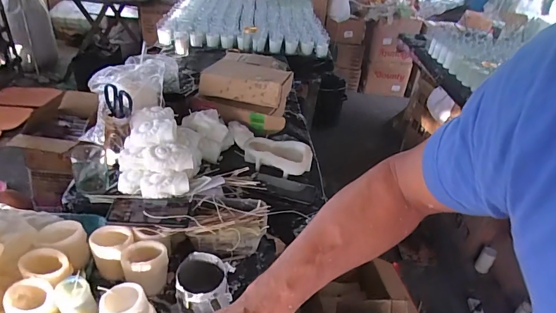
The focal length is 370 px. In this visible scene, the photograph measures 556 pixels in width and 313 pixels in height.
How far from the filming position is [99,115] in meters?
0.975

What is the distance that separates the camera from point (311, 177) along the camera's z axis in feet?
3.192

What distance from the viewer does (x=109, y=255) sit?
67.6 cm

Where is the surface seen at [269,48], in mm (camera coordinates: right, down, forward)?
(-43, -543, 1884)

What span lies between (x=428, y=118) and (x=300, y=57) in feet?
2.892

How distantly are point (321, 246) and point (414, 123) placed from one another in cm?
195.7

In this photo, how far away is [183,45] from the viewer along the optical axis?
170.5cm

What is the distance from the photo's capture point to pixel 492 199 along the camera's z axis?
0.290m

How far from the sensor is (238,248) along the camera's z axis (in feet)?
2.553

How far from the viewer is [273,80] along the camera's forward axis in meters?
1.142

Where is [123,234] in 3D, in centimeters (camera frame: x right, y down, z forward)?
(-29.2, 14.8, 70.6)

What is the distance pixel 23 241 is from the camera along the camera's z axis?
655 millimetres

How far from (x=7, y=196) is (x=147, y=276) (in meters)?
0.853

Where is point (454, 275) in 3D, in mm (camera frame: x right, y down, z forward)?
(791, 533, 1680)

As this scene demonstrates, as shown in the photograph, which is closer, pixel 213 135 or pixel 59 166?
pixel 213 135

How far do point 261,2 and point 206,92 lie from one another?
1793 mm

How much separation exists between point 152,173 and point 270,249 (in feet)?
1.059

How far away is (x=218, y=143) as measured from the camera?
0.987m

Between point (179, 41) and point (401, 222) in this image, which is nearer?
point (401, 222)

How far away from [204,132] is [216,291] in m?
0.447

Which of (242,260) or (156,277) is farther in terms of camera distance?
(242,260)

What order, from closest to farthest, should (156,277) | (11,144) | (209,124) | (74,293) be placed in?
(74,293) < (156,277) < (209,124) < (11,144)

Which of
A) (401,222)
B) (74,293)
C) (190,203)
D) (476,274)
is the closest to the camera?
(401,222)
